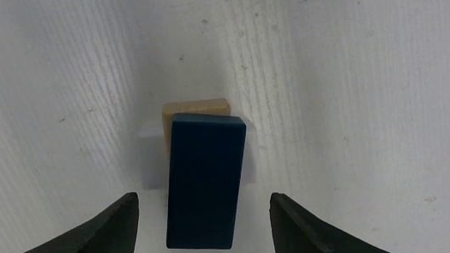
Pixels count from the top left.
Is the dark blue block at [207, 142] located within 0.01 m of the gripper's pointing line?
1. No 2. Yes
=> 1
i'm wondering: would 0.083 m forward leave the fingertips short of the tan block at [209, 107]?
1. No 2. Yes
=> 1
